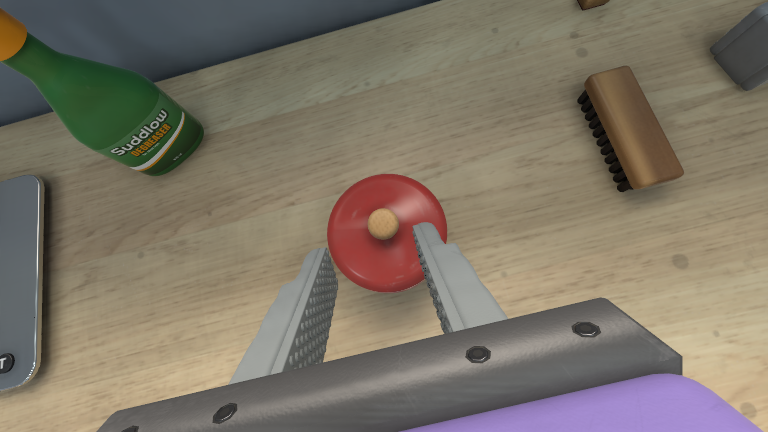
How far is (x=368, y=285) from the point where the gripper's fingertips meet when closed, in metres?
0.062

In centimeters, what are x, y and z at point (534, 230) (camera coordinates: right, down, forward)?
(14.3, 1.4, 32.1)

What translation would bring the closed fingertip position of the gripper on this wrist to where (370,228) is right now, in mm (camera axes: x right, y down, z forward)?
(-4, -13, 41)

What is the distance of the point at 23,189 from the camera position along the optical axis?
0.367 meters

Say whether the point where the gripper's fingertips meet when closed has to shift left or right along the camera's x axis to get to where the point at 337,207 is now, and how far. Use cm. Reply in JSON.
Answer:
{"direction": "left", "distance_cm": 3.0}

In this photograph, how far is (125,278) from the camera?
0.350 metres

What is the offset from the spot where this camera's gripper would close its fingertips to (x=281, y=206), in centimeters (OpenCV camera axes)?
(-10.2, -3.2, 16.8)

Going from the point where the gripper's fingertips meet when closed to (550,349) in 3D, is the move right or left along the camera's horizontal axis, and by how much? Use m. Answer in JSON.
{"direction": "right", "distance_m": 0.035}

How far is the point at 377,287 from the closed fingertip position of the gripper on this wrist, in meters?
0.061

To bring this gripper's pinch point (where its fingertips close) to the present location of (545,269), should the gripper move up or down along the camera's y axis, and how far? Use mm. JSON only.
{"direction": "down", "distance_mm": 28}

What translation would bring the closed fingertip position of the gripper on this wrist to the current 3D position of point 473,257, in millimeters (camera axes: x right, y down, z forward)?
(90, 18, 136)

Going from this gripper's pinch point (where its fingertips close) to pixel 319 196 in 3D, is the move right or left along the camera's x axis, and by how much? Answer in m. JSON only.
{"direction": "left", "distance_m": 0.062}

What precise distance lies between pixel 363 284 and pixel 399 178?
0.271 ft

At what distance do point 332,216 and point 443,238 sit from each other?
8.4cm

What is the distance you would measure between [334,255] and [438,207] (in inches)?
3.30

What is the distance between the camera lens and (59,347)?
33.9 cm

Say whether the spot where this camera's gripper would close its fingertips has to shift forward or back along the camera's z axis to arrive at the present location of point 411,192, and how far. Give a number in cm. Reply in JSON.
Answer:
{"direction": "forward", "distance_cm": 6.5}

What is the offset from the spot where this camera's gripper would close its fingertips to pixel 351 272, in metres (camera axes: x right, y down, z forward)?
(-0.018, 0.019, 0.057)

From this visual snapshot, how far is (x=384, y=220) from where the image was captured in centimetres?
22.5

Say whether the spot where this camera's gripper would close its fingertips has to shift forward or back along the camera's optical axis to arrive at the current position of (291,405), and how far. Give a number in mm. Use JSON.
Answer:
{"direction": "back", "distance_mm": 121}
